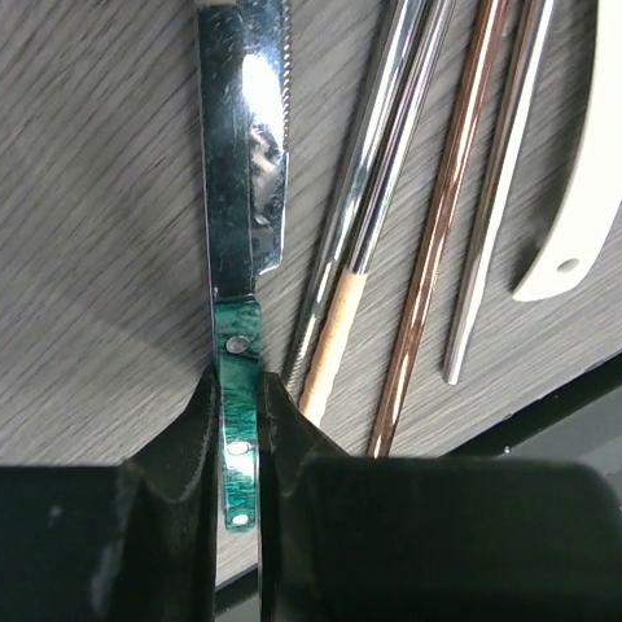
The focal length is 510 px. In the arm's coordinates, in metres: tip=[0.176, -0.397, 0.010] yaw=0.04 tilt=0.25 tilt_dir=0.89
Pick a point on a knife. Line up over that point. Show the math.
Knife: pixel (242, 33)
Where the gripper would land: (241, 370)
Gap right in the image ≈ 0.001 m
Gap up in the image ≈ 0.090 m
Image right, in the arm's axes = (cos(yaw), sin(yaw)) = (cos(0.04), sin(0.04)) = (0.999, 0.040)
Image up, in the arm's axes = (-sin(yaw), cos(yaw)) = (-0.040, 0.999)
Move = gap right × image right + gap up × image up = 0.001 × (0.999, 0.040) + 0.090 × (-0.040, 0.999) = (-0.003, 0.090) m
Goal = tip + move = (0.176, -0.397) + (-0.003, 0.090) = (0.173, -0.307) m
Distance to move = √((-0.003)² + 0.090²) = 0.090 m
Lined up to begin with (within 0.02 m)? 0.090 ≥ 0.02, so no
